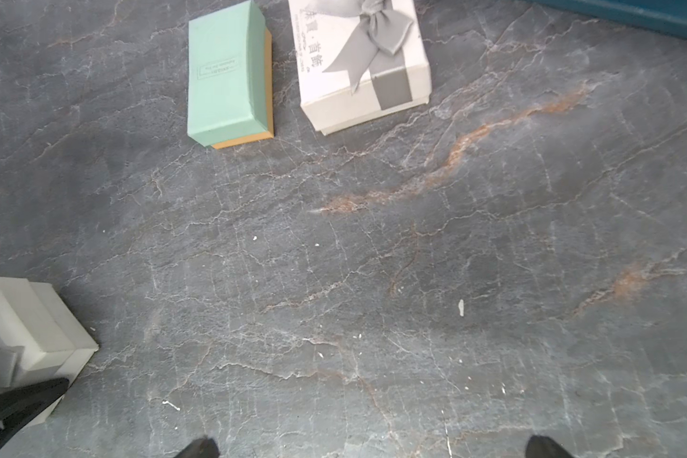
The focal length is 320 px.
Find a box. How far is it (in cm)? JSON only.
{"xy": [229, 106], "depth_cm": 20.2}
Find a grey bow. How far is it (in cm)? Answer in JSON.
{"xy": [381, 32], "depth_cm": 17.1}
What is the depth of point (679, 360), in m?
0.157
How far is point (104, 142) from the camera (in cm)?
26.5
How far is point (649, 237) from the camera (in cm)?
16.6
